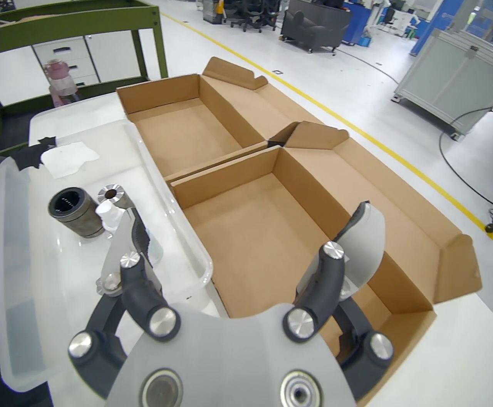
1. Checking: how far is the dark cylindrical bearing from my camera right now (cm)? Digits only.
24.0
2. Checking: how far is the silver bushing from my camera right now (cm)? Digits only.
28.9
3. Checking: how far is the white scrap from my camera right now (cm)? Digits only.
29.4
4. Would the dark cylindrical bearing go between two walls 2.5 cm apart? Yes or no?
no
